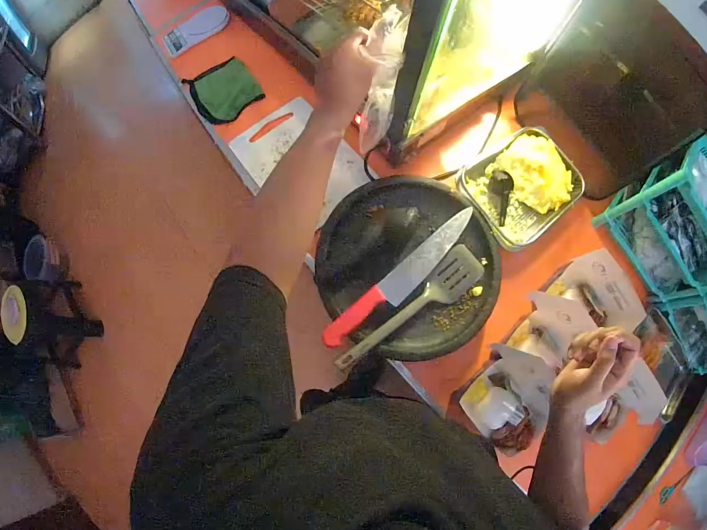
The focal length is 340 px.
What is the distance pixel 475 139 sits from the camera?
0.780 meters

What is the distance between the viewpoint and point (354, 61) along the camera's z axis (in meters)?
0.362

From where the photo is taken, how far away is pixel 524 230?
67.7 cm

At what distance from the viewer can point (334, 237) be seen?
0.609 metres

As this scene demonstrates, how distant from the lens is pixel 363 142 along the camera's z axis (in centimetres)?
56.2

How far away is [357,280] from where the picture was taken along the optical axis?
0.596 m

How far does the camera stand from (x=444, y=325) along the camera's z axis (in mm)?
605

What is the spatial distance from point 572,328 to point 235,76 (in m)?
0.950

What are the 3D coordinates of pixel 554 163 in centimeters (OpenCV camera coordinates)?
(47.7, -24.0, 68.9)

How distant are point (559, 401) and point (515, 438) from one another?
1.071 feet

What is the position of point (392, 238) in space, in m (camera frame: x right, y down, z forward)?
(0.068, -0.046, 0.599)

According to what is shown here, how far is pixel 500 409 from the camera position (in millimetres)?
573

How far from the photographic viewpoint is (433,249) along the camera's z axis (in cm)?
61.3

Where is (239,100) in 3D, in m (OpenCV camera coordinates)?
(-0.282, -0.391, 0.722)
